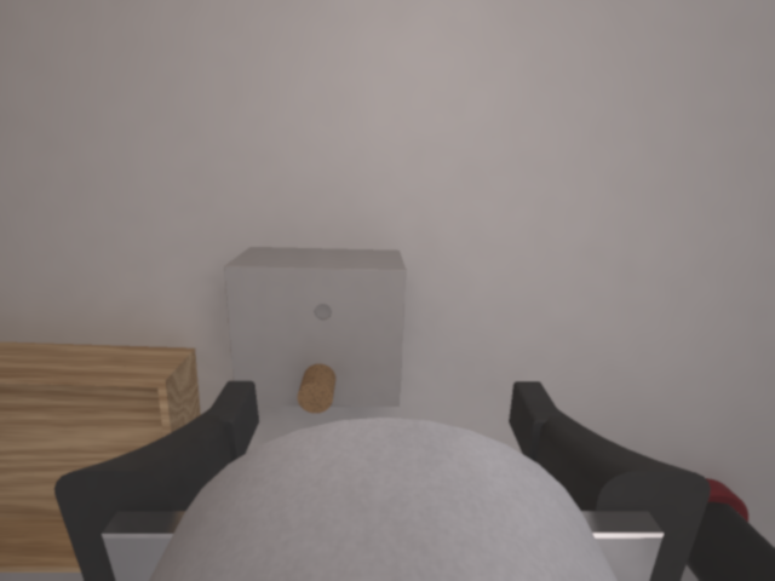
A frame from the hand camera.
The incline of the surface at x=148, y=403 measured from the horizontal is 0°.
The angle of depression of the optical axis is 73°.
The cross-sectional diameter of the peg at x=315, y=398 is 0.02 metres.
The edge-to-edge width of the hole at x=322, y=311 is 0.01 metres.
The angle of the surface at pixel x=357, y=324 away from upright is 90°.
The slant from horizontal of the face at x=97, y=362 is 90°.
